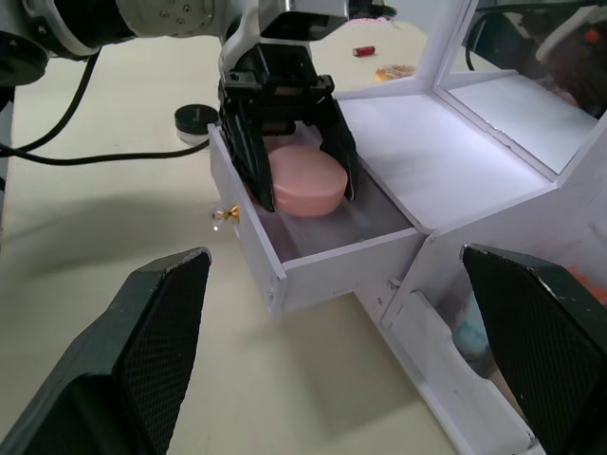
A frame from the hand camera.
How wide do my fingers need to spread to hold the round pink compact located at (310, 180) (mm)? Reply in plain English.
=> The width of the round pink compact located at (310, 180) is 48 mm.
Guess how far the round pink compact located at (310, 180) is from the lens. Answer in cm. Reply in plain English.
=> From the lens, the round pink compact located at (310, 180) is about 23.0 cm away.
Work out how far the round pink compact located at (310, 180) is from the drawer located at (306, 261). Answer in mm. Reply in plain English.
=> Measured point to point, the round pink compact located at (310, 180) and the drawer located at (306, 261) are 61 mm apart.
